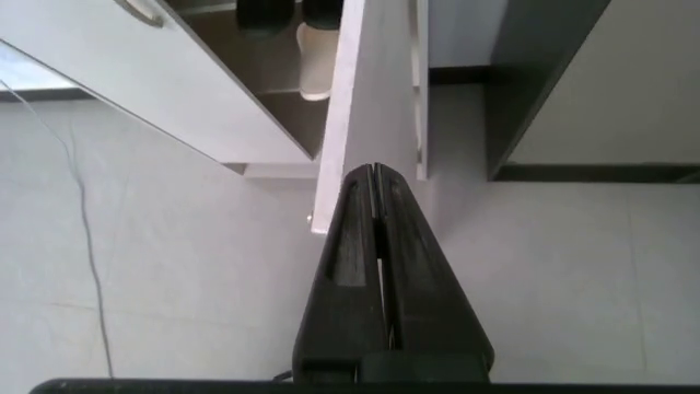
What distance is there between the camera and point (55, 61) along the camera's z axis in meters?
0.55

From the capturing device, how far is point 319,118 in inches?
36.17

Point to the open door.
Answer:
(366,88)

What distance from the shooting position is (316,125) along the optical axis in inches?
35.88

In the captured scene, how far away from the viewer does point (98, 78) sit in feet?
1.94

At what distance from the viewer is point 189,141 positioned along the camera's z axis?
34.00 inches

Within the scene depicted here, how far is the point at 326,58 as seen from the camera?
0.66 metres

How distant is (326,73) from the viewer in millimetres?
652
